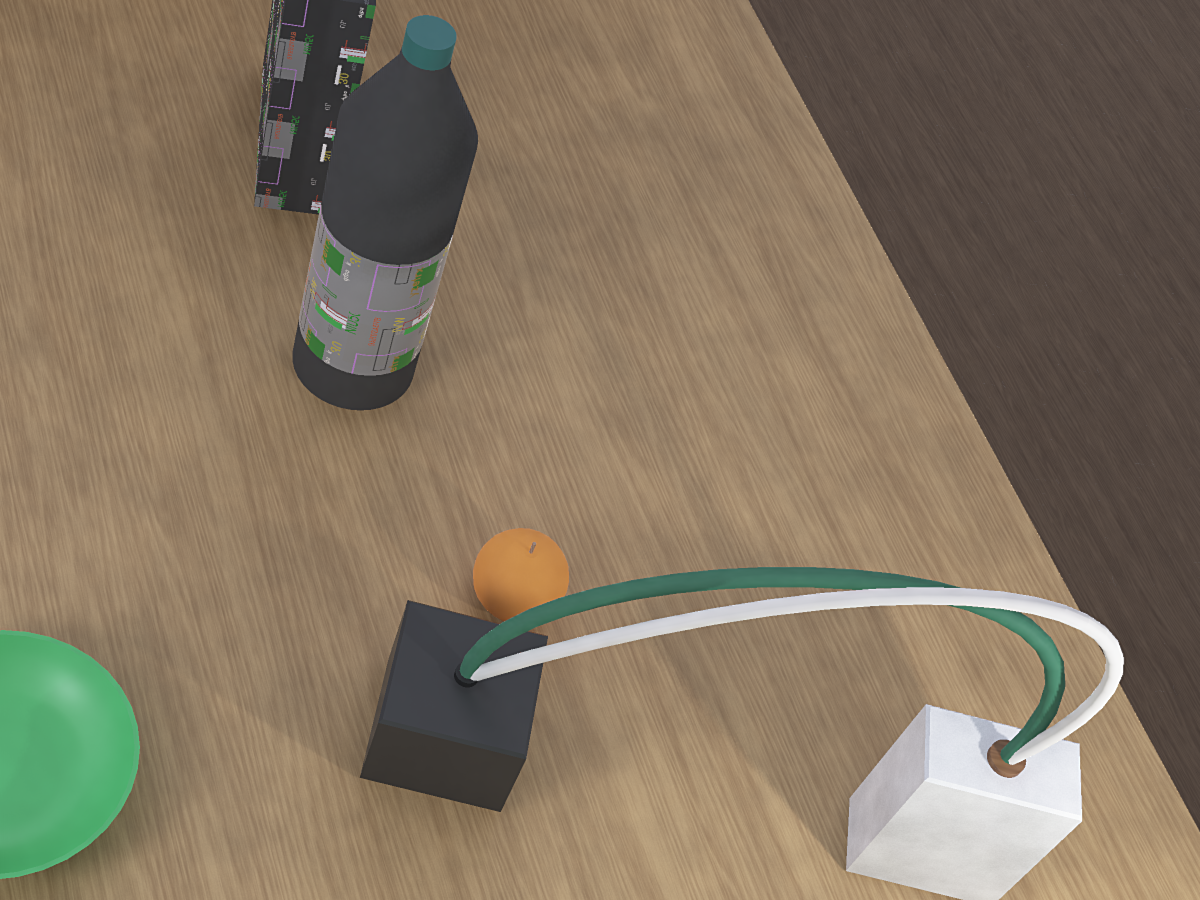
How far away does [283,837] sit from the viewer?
1.087m

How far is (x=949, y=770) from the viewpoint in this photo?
1.075 metres

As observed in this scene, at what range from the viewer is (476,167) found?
1.464m

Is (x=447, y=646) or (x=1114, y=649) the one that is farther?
(x=447, y=646)

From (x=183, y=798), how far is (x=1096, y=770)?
61.9 centimetres

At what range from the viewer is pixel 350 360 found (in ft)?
4.087

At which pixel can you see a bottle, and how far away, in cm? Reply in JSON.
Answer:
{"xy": [385, 224], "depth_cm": 114.1}

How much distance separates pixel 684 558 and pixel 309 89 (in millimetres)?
423

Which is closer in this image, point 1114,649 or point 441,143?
point 1114,649

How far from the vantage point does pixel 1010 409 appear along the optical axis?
104.84 inches

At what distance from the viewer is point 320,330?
48.74 inches

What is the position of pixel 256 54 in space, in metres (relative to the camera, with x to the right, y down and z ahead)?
(-0.278, -0.320, 1.476)

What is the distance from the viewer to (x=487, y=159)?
1472 mm

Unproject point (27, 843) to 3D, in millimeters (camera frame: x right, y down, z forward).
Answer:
(-325, 224, 1038)

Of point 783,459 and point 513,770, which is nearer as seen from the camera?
point 513,770

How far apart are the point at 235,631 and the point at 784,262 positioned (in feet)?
1.872

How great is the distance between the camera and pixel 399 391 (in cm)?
129.7

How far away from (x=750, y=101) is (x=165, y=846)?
848 millimetres
